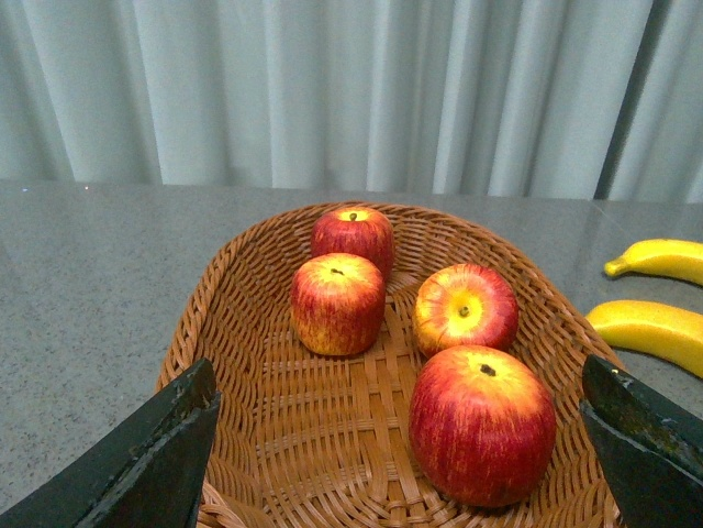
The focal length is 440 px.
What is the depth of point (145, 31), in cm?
54.9
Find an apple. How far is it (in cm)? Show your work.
Location: (481, 429)
Opposite edges: (482, 347), (482, 506)
Size in pixels = 506 - 347 = 159 px
Physical size ≈ 7.3 cm
Depth = focal length · physical size / size in pixels = 440 · 7.3 / 159 = 20.2 cm
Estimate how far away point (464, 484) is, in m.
0.196
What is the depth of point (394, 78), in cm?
58.4
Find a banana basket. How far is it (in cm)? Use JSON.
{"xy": [311, 451], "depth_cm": 24.1}
